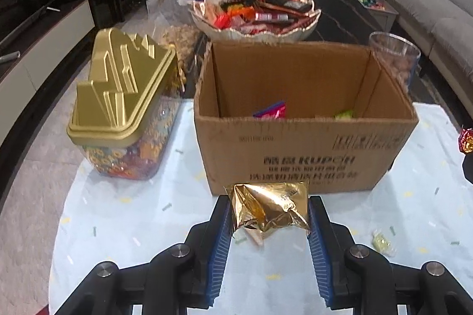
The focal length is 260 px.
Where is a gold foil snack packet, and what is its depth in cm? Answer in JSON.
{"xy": [273, 205], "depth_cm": 11.4}
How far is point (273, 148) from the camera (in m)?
0.26
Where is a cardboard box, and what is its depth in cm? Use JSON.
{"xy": [322, 80], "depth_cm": 37.4}
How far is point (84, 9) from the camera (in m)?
1.12
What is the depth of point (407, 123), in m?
0.24
